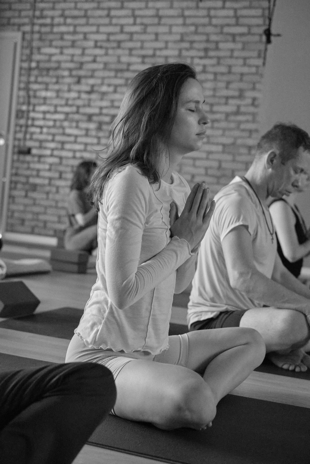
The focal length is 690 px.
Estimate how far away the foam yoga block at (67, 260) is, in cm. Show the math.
Edge pixels: (50, 258), (87, 262)
Physical span ≈ 27.9 cm
Apparent span = √((87 − 50)² + (262 − 258)²) = 37 px
Depth = focal length × physical span ÷ apparent span = 690 × 27.9 ÷ 37 = 520.3 cm
